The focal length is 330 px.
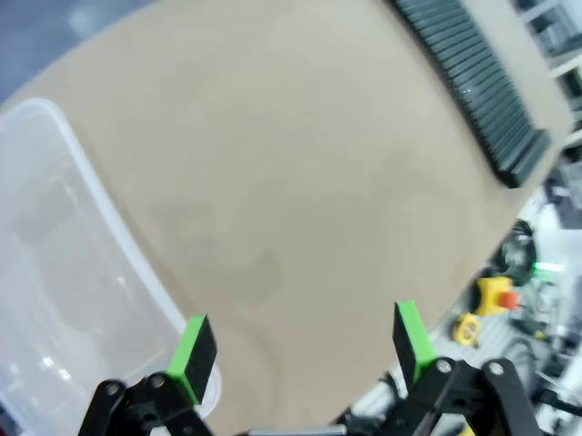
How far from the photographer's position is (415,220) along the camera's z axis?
1.436 ft

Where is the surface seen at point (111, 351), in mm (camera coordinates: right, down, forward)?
(-204, 146, 318)

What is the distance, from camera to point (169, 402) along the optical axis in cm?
9.2

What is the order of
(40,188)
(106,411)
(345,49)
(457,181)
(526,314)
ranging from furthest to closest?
(526,314) → (457,181) → (345,49) → (40,188) → (106,411)

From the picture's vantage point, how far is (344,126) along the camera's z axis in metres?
0.41

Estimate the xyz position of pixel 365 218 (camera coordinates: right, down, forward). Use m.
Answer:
(0.095, -0.006, 0.415)

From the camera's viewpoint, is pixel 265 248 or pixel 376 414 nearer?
pixel 265 248

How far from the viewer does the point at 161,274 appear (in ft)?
1.12

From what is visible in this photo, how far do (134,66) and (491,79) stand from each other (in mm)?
574

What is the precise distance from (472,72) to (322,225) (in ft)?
1.26

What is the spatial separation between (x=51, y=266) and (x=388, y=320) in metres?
0.43

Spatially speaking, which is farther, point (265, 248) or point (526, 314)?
point (526, 314)

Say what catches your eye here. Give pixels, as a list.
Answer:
- clear tub (55, 273)

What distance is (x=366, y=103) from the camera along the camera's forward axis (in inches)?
16.73

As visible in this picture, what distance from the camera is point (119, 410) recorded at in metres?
0.09

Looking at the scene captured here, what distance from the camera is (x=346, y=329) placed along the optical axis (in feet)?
1.32

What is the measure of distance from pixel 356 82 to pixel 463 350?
586 mm

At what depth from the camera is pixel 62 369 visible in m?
0.30
